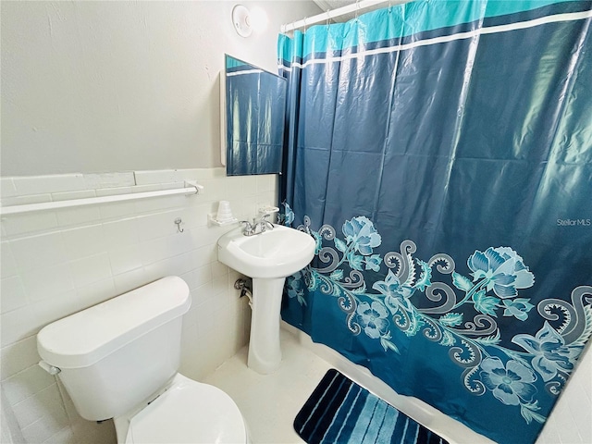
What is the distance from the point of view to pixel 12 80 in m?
0.61

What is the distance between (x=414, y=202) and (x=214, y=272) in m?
1.08

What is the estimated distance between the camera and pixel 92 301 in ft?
2.78

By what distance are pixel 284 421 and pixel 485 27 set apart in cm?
196

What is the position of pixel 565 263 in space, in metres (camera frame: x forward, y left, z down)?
(0.85, -0.98, 0.15)

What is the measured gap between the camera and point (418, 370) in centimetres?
122

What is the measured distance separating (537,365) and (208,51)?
6.17 feet

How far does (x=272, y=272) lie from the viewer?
1069 mm

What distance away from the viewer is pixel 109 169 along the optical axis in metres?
0.82

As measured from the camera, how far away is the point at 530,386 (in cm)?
98

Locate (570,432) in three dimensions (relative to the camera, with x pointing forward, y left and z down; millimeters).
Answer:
(822, -955, 733)

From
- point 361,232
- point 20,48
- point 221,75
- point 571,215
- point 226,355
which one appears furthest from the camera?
point 226,355

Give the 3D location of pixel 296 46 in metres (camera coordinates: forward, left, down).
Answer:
(1.29, 0.00, -0.96)

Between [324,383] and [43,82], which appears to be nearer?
[43,82]

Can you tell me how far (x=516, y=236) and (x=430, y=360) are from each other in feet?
2.32

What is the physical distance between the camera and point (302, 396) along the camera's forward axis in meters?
1.38

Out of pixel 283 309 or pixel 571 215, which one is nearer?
pixel 571 215

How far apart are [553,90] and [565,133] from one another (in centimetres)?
15

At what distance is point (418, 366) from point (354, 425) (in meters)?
0.46

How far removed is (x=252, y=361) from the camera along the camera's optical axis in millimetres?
1489

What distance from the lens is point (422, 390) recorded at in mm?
1224

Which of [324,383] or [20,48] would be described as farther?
[324,383]

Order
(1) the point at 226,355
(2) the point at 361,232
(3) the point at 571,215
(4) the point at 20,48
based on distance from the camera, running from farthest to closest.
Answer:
1. (1) the point at 226,355
2. (2) the point at 361,232
3. (3) the point at 571,215
4. (4) the point at 20,48
